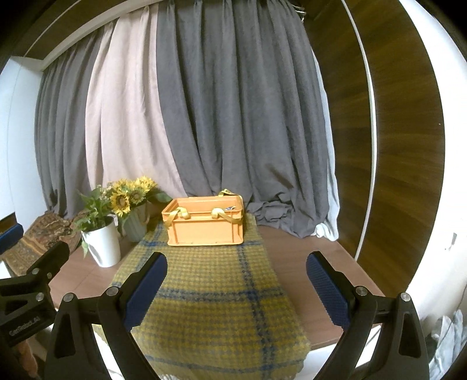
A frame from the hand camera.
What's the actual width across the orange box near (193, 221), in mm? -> The orange box near (193, 221): about 276 mm.
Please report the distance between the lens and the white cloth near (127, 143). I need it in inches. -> That's 27.0 in.
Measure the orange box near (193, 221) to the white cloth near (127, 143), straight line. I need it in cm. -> About 49.1 cm, straight-line.
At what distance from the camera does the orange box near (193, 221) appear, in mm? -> Estimated at 610 mm.
